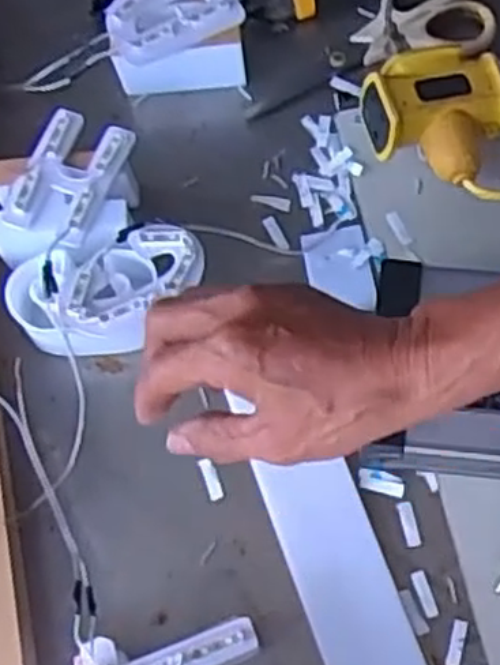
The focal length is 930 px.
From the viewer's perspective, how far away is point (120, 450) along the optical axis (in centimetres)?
54.9

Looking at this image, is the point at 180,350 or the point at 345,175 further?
the point at 345,175

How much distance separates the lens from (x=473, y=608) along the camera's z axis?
0.493m

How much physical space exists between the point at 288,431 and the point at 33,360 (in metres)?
0.225

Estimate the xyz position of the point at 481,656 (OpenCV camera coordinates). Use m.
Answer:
(0.124, 0.173, 0.483)

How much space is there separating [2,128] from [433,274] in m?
0.324

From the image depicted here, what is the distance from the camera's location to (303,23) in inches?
25.62

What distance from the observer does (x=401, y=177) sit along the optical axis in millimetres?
594

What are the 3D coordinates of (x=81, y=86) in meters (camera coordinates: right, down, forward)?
(-0.110, -0.162, 0.636)

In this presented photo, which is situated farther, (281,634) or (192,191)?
(192,191)

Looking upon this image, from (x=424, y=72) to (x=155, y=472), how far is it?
28.8 centimetres

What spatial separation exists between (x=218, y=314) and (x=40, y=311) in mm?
159

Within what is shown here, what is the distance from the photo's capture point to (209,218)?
603 millimetres

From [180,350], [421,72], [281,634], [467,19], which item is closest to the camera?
[180,350]

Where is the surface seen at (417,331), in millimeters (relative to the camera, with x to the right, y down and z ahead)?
(74, 0, 403)

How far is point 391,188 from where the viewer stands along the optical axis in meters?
0.592

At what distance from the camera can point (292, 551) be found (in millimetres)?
515

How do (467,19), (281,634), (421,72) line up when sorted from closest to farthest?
(281,634) < (421,72) < (467,19)

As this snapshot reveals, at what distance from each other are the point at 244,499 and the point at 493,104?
281 millimetres

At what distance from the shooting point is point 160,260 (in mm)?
549

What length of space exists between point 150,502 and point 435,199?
25.6 cm

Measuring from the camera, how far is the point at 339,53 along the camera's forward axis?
0.629 m
